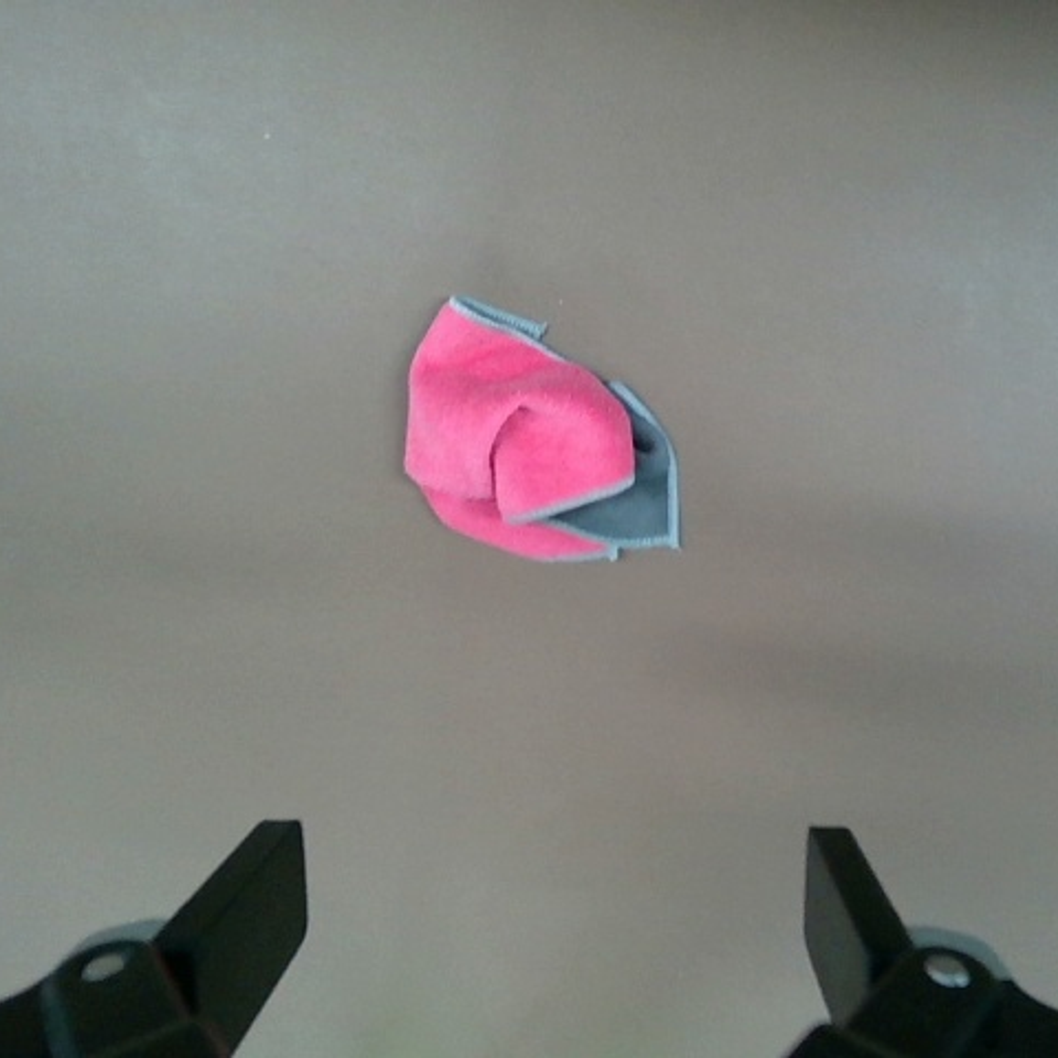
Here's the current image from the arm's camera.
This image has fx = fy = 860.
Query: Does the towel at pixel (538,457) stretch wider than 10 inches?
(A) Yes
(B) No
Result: (B) No
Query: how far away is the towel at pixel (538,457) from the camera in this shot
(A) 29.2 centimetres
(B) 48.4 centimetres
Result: (B) 48.4 centimetres
